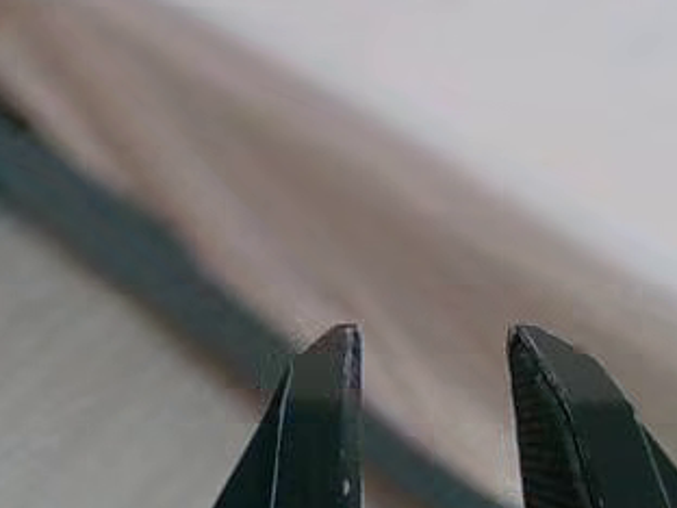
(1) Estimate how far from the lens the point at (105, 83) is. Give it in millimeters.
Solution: 675
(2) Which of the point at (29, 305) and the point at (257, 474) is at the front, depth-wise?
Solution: point at (257, 474)
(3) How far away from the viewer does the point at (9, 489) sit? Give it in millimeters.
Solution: 849
